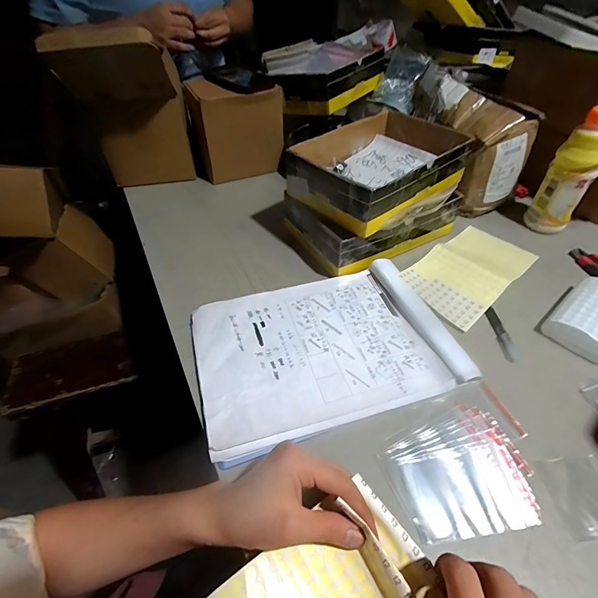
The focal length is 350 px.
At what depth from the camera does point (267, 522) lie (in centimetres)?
26.1

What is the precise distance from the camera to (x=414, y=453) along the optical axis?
14.27 inches

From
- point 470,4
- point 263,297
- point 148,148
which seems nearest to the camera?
point 263,297

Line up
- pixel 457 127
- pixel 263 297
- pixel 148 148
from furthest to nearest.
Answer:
1. pixel 148 148
2. pixel 457 127
3. pixel 263 297

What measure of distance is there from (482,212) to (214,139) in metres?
0.542

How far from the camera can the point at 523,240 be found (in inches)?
25.63

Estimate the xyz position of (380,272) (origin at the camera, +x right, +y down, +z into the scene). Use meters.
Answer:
(0.121, -0.039, 0.519)

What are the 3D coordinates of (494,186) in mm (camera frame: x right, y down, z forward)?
(343, -197, 617)

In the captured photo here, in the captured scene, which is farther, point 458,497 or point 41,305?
point 41,305

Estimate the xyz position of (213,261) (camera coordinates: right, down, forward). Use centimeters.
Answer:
(-13.8, -6.1, 55.9)

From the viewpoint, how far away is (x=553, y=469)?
13.87 inches

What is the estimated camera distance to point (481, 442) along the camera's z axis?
1.202ft

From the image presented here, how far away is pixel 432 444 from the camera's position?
1.207ft

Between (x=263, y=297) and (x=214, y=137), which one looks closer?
(x=263, y=297)

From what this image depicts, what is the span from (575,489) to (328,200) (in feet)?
1.410

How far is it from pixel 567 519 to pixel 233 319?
410 millimetres

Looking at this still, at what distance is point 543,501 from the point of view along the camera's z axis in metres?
0.333

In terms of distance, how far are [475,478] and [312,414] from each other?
0.171 m

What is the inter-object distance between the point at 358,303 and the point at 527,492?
276mm

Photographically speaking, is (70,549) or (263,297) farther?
(263,297)

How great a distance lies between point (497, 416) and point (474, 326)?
131 mm

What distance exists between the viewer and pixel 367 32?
1138mm

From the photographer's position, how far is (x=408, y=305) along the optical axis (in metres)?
0.489
